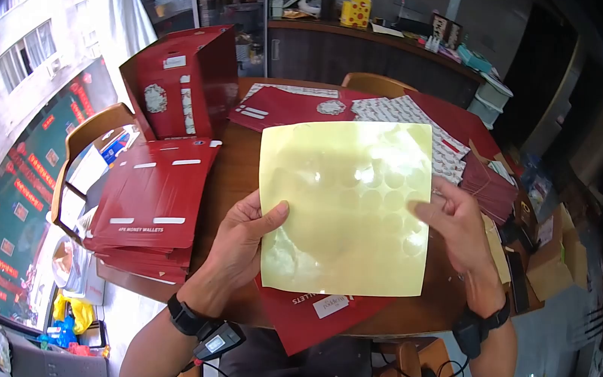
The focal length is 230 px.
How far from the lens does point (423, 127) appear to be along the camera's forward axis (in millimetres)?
244

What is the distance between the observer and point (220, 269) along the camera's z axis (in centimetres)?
24.2

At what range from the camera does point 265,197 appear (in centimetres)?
28.7

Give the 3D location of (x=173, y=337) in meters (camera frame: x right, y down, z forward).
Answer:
(-0.156, 0.180, 0.207)

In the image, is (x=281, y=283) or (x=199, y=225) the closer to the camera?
(x=281, y=283)

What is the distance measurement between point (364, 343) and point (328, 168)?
518 mm

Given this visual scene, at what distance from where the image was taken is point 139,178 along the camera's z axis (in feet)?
1.175

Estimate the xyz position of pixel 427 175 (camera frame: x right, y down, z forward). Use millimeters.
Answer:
(154, -19, 254)

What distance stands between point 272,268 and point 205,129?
0.330 metres

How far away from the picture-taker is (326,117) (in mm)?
522

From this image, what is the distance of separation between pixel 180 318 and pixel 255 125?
1.434 feet

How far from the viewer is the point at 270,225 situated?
27.3 cm

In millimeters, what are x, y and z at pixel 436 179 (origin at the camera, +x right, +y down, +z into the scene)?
(177, -16, 266)

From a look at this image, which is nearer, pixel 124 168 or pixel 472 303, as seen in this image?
pixel 472 303

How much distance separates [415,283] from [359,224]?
0.110 metres

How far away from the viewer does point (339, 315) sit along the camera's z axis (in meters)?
0.307

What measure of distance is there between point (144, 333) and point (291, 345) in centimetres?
21.0

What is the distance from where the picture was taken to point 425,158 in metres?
0.252

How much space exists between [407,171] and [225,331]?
0.294m

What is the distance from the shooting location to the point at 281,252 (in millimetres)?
283
